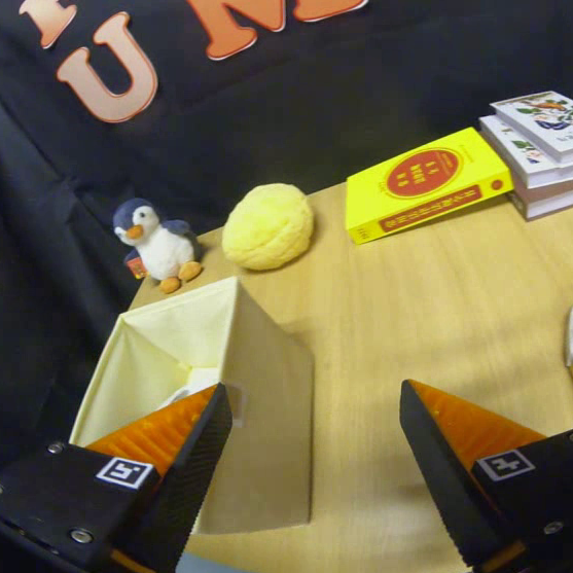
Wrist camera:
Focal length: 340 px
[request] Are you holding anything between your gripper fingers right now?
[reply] No, nothing is held
[request] Depth-wise, which is further back, the yellow book at (428,182) or the wooden table at (464,300)?
[reply] The yellow book.
[request] depth from camera for the storage box at (258,383)
[reply] 0.260 meters.
[request] Give me the width of the yellow ball at (269,225), please.
[reply] 0.146 meters.
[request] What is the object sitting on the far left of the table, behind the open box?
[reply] A plush penguin toy
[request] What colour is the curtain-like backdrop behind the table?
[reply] The backdrop is black.
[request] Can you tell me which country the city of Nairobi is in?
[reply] Nairobi is in Kenya.
